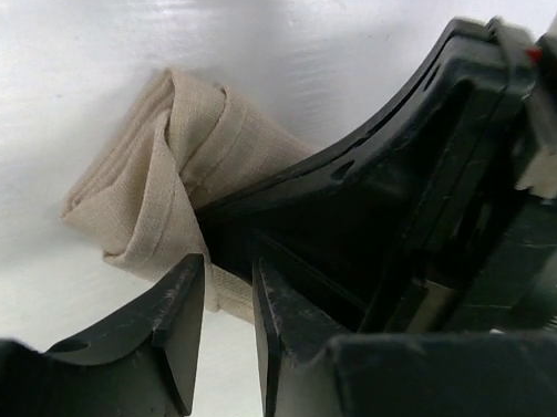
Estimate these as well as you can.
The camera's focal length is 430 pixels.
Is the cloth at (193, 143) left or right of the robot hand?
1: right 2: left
2
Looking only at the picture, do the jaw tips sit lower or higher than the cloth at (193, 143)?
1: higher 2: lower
2
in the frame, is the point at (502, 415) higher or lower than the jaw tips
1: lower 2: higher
1
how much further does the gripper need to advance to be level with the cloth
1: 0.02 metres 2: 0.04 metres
2
